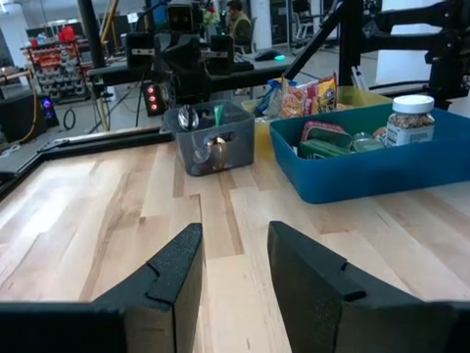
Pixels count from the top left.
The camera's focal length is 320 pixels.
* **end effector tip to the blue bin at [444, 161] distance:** 16.1 in.
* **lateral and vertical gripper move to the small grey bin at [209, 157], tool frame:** 0.3 in to the left, 3.6 in down.
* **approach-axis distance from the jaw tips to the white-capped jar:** 12.0 in.
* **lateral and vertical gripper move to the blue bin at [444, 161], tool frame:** 11.3 in to the right, 2.3 in down.
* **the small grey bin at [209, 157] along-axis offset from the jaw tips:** 16.4 in.
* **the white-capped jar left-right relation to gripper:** Right.
